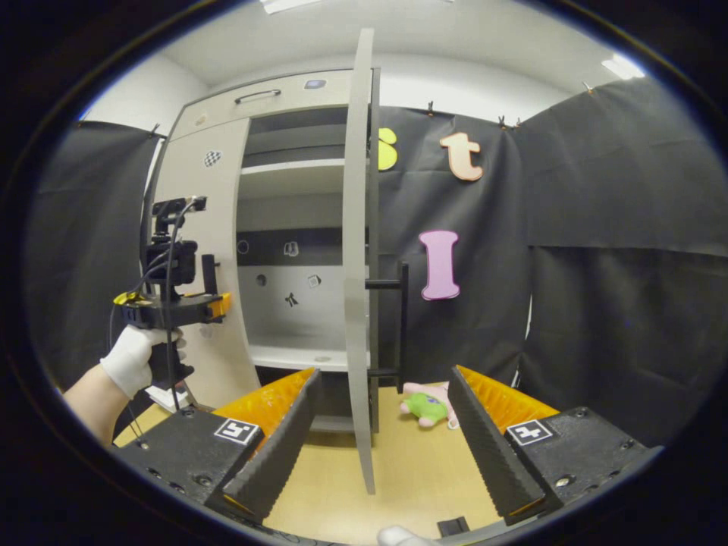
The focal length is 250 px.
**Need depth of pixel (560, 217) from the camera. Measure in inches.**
12.0 in from the camera.

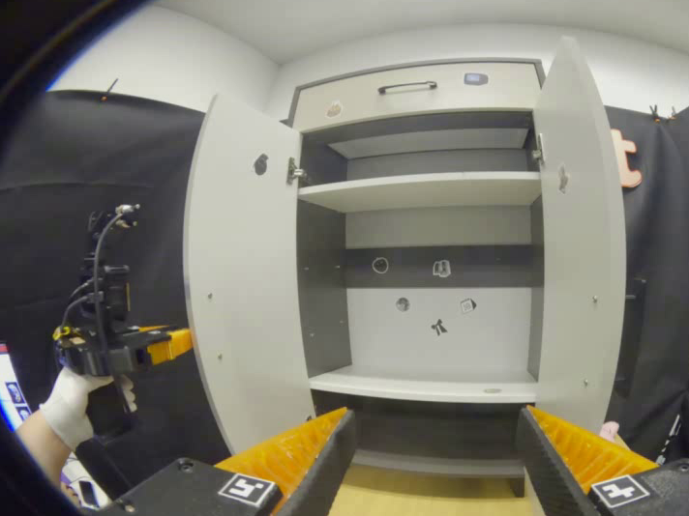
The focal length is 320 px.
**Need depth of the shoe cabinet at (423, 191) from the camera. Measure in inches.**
10.1 in from the camera.

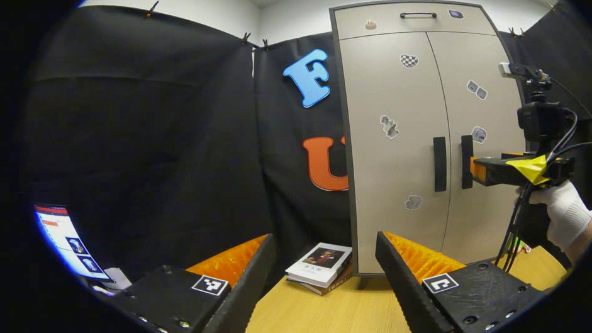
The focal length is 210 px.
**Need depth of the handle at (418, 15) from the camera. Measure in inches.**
12.9 in from the camera.

